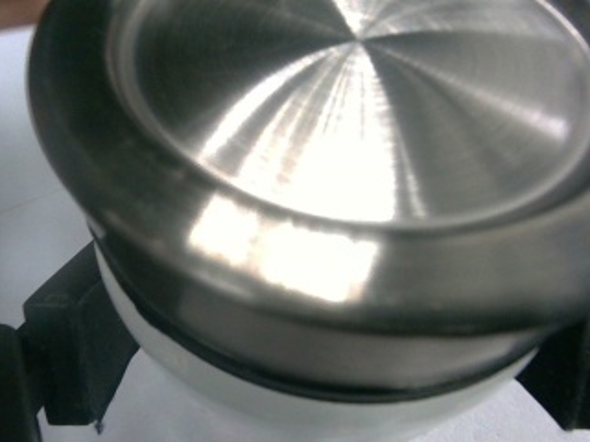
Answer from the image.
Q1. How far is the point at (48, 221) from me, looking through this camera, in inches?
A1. 8.5 in

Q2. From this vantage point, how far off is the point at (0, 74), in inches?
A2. 11.6 in

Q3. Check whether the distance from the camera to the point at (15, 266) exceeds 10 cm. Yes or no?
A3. yes

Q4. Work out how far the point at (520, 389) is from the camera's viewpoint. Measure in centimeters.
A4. 16.8 cm

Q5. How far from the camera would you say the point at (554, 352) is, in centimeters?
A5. 7.7 cm

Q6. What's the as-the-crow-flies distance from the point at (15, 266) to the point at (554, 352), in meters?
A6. 0.229 m

